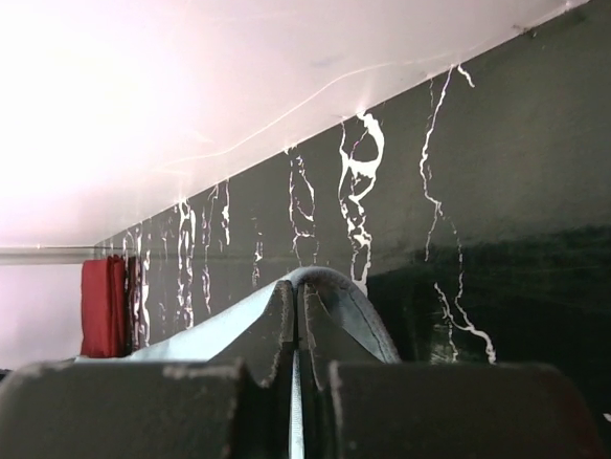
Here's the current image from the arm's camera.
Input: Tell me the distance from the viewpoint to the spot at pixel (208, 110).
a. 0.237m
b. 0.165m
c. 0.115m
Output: b.
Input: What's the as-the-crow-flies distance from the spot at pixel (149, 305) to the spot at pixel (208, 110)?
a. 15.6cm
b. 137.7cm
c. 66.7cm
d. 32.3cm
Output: d.
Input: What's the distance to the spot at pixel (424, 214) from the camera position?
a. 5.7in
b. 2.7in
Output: a.
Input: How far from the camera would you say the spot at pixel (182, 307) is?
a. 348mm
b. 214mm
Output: a.
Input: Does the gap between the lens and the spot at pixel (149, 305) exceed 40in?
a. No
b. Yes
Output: a.
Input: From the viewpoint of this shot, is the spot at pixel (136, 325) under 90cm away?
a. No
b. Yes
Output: b.
